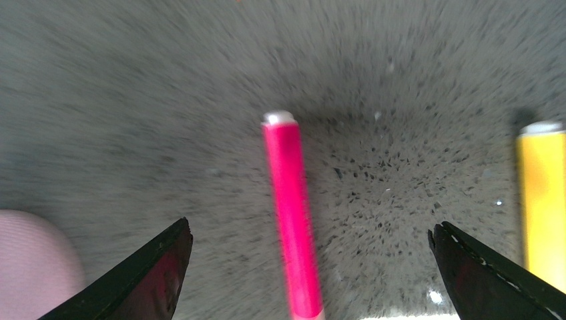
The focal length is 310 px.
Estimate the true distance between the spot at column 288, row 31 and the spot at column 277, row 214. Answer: They're about 89 mm apart.
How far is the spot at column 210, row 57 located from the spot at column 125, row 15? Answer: I'd say 51 mm.
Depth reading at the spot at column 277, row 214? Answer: Maybe 149 mm.
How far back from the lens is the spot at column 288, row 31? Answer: That's 147 mm.
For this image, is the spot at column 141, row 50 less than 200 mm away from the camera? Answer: Yep.
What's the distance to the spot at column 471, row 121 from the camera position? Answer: That's 140 mm.
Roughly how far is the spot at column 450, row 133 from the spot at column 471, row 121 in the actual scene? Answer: Estimated: 11 mm.
